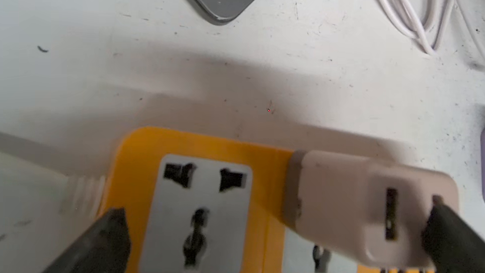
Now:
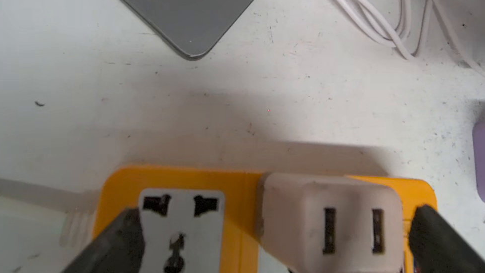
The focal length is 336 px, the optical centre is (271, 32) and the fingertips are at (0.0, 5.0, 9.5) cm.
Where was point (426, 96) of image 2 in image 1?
[441, 95]
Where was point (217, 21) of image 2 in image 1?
out of view
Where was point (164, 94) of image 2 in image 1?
[183, 57]
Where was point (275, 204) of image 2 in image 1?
[322, 183]
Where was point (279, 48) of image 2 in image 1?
[304, 25]
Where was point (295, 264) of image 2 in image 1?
[348, 248]
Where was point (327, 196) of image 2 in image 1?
[386, 177]
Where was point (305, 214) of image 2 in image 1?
[366, 193]
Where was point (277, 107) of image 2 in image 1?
[299, 87]
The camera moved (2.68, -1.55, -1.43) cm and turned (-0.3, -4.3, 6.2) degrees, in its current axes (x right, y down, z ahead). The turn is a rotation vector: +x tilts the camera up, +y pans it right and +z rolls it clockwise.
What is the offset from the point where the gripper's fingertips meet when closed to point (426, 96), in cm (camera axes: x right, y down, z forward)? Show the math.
Match in image 1: (441, 95)
Lens distortion: small
Without the rotation = (441, 95) rotated by (0.3, 4.3, -6.2) degrees = (480, 75)
Shift in x = 480 - 426 = 54 px
Pixels from centre = 480 - 271 = 209 px
Depth = (focal length * move right - pixels from centre * move ahead) / shift = (336 * 2.68 - 209 * (-1.43)) / 54 = (900.48 - (-298.87)) / 54 = 1199.35 / 54 = 22.2 cm
Right of the camera ~ 10.3 cm
Down from the camera ~ 4.0 cm
Offset = (right, down, depth) - fingertips = (10.3, 4.0, 22.2) - (0.0, 5.0, 9.5) = (10.3, -1.0, 12.7) cm
Would closing now pinch that exact spot? no
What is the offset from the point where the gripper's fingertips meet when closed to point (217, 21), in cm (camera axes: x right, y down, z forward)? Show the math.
Match in image 1: out of view, so can't triangulate
Depth by eye ~ 17.7 cm
Right of the camera = (x - centre x) * depth / focal length = (217 - 271) * 17.7 / 336 = -2.8 cm
Down from the camera = (y - centre y) * depth / focal length = (21 - 32) * 17.7 / 336 = -0.6 cm
Offset = (right, down, depth) - fingertips = (-2.8, -0.6, 17.7) - (0.0, 5.0, 9.5) = (-2.8, -5.6, 8.2) cm
Would closing now pinch that exact spot? no
